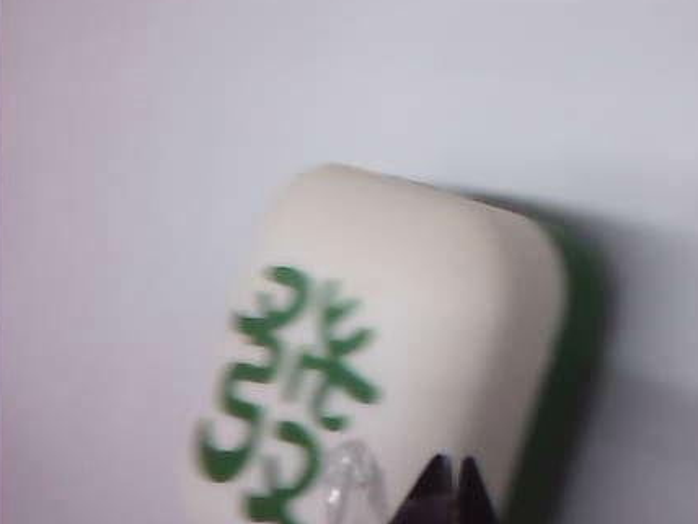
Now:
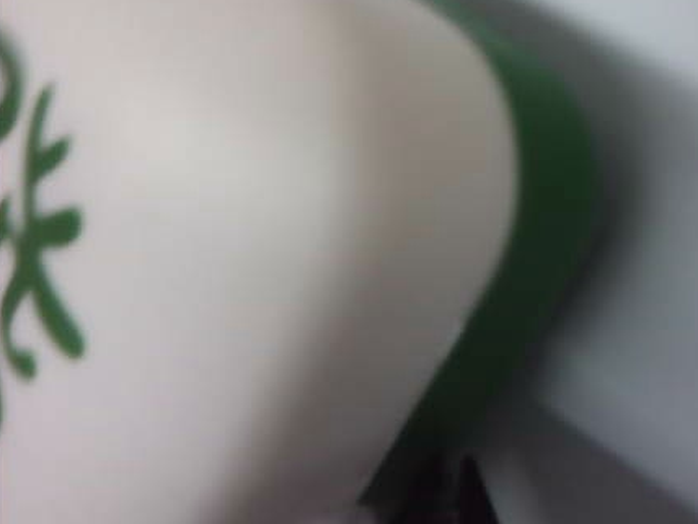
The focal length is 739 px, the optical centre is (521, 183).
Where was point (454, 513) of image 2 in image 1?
on the gripper
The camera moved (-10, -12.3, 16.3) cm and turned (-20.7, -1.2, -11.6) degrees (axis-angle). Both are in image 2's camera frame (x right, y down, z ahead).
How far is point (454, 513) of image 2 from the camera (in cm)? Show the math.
In image 1: it moves with the camera, so can't triangulate
Depth by eye ≈ 8.7 cm
